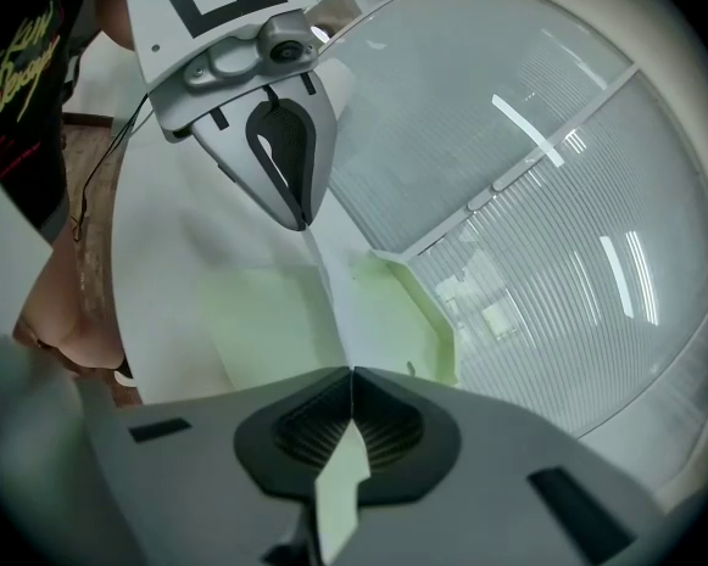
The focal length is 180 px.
Q: Check: point column 407, row 209 nearer than 30 centimetres to camera? Return a boolean.
A: False
Q: How much more depth does point column 468, row 163 have than point column 296, row 192? Tell me briefly.
A: Just about 31.5 centimetres.
Q: How far from the camera would you say point column 390, row 284 is? Tell me briefly.
A: The depth is 50.3 centimetres.
Q: I want to know how far point column 354, row 284 is from the camera. Tell me briefly.
A: 37.4 centimetres.
Q: What's the straight distance from point column 440, row 279 over to point column 407, row 209? Tell me briefly.
A: Somewhere around 25.0 centimetres.
